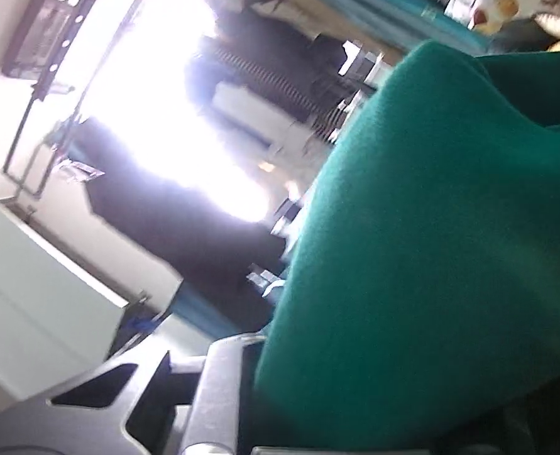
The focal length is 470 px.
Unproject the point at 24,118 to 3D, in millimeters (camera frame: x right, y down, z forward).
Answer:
(-980, -395, 1546)

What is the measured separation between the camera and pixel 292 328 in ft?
0.244

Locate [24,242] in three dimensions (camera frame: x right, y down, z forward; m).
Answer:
(-0.937, 0.059, 1.518)

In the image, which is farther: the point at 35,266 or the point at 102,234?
the point at 102,234

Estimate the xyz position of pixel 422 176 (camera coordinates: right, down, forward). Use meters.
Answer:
(0.021, -0.007, 0.066)

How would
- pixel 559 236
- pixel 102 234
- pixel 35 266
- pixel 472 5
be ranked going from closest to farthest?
pixel 559 236 → pixel 472 5 → pixel 35 266 → pixel 102 234

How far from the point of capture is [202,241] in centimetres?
143.8

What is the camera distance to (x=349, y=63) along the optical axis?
4.447 ft

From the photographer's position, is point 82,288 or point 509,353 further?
point 82,288

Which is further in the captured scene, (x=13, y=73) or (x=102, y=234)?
(x=102, y=234)

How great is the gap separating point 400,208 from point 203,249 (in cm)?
140.8

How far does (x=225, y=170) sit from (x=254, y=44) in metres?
0.558

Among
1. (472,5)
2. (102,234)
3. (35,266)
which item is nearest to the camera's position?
(472,5)

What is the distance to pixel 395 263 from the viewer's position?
0.066 meters

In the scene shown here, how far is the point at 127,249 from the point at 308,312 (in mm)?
2316

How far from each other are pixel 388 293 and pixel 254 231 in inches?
53.92

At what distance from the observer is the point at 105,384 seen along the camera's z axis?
0.085 m

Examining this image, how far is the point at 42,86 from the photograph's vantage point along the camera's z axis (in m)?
1.509

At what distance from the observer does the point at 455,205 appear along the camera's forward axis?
0.064m

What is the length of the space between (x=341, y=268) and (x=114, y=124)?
1531 millimetres

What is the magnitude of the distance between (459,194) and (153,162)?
1.402m

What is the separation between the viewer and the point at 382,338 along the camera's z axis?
6.6 cm

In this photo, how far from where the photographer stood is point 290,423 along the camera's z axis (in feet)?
0.234
